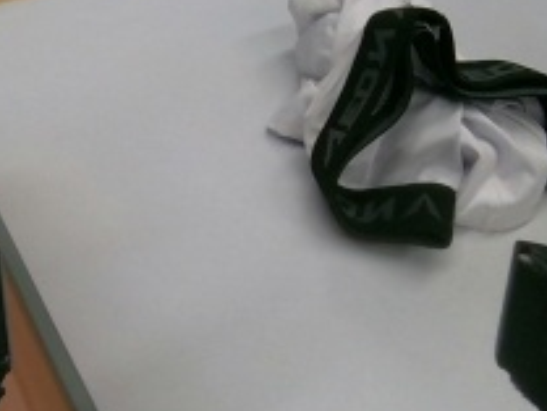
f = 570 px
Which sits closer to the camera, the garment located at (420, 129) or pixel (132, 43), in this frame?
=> garment located at (420, 129)
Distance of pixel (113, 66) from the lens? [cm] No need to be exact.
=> 36
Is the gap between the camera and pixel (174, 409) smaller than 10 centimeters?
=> no
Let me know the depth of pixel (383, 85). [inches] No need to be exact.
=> 11
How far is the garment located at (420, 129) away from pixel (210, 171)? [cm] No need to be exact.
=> 11
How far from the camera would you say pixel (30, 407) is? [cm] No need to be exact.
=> 19
